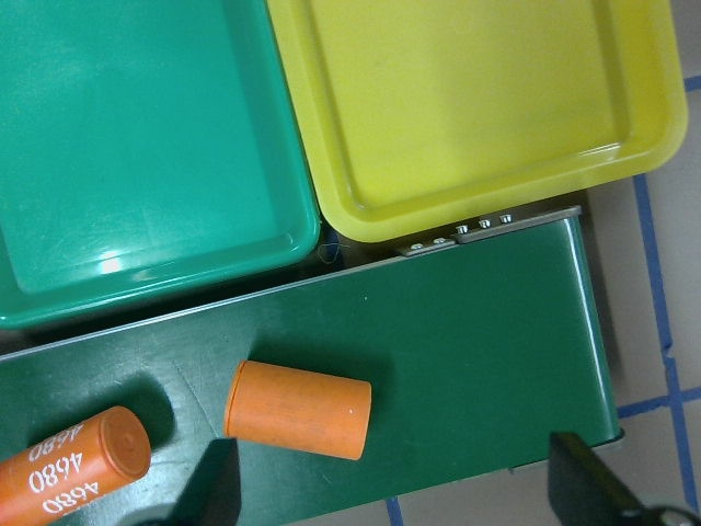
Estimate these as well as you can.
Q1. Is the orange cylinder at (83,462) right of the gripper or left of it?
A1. left

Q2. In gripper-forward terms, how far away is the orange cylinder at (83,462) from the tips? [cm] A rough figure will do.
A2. 12 cm

